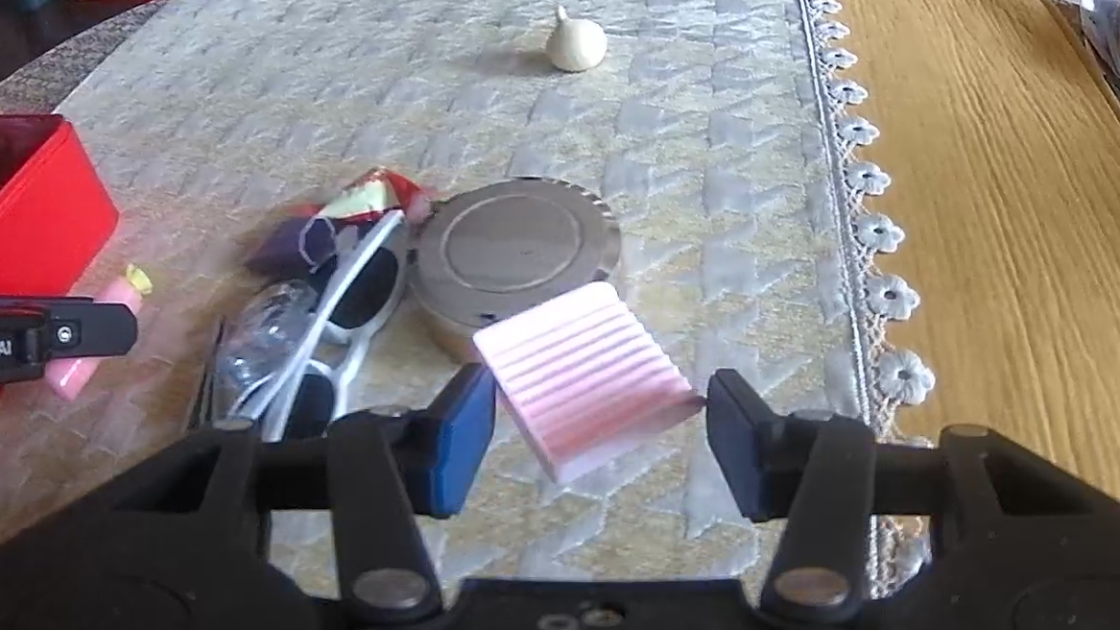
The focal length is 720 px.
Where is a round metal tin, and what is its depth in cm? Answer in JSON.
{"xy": [514, 253], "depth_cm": 24.0}
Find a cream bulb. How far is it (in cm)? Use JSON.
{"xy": [577, 45], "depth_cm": 36.4}
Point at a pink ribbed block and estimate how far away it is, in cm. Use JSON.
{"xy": [584, 367], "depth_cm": 14.5}
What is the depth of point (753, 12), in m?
0.421
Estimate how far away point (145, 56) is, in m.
0.445
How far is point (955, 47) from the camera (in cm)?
38.6
